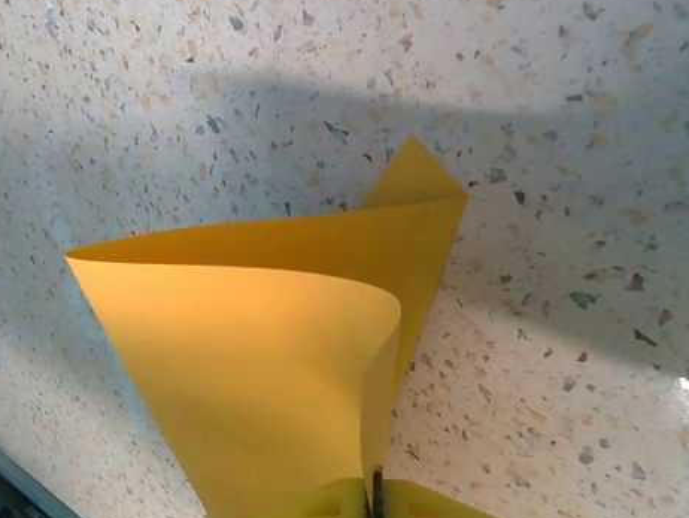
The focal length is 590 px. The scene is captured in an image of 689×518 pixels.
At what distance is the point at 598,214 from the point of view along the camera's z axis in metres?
0.095

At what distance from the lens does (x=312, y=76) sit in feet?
0.406

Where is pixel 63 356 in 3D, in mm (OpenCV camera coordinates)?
(-134, 46, 280)

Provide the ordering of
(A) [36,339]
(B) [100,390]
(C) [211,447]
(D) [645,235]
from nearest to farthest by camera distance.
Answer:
(D) [645,235] < (C) [211,447] < (B) [100,390] < (A) [36,339]

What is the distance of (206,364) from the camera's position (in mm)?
131

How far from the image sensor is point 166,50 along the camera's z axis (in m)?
0.151

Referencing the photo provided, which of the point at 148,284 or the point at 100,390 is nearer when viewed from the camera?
the point at 148,284

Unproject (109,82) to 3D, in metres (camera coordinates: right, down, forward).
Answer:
(-0.067, -0.050, 0.173)

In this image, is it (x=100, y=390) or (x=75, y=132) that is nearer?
(x=75, y=132)

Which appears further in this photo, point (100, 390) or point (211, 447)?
point (100, 390)

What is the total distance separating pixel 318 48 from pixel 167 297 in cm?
5.9

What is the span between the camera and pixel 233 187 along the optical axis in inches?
6.04

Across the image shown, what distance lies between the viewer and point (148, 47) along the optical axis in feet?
0.510

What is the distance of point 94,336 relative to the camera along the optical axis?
0.814 ft

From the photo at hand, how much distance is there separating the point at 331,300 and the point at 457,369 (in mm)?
35

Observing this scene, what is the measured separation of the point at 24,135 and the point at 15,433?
267mm

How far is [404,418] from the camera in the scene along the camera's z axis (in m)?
0.142

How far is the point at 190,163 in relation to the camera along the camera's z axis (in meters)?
0.162

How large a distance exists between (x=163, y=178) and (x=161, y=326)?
2.38 inches

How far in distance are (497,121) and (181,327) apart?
7.6 cm

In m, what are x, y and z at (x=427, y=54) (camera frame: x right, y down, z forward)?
(0.015, -0.036, 0.105)

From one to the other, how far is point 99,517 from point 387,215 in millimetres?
325

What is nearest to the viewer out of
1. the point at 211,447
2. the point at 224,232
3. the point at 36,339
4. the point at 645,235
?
the point at 645,235
